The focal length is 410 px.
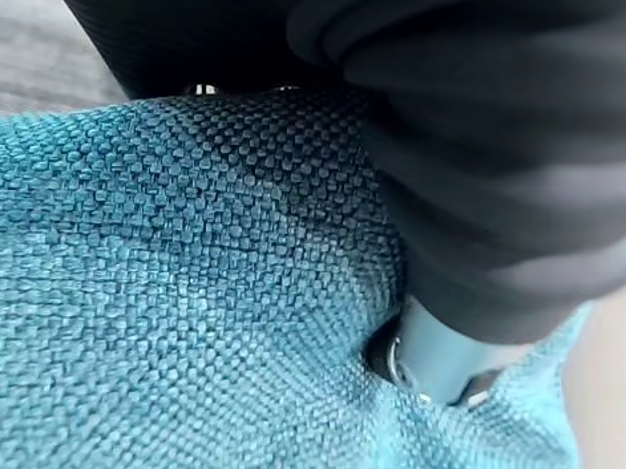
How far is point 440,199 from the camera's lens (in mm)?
79

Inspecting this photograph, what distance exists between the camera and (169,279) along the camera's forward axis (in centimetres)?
7.5

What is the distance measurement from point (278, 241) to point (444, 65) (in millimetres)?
39

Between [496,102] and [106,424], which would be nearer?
[496,102]

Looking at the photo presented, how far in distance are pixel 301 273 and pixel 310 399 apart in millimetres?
29

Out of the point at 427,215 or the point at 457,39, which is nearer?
the point at 457,39

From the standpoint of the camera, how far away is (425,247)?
8.9cm

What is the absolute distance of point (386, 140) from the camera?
83 mm

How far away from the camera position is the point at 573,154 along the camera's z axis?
0.063m

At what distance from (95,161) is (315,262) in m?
0.044

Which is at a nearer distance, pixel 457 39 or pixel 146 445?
pixel 457 39

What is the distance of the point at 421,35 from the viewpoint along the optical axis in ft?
0.217

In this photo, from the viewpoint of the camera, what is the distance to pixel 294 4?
8.7 cm

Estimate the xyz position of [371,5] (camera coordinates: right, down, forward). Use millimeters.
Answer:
(9, -35, 68)

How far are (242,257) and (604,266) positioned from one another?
6.9 centimetres

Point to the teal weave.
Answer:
[146,372]

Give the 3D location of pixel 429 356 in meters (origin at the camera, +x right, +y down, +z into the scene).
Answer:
(0.026, 0.028, 0.091)

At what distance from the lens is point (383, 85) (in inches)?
2.92
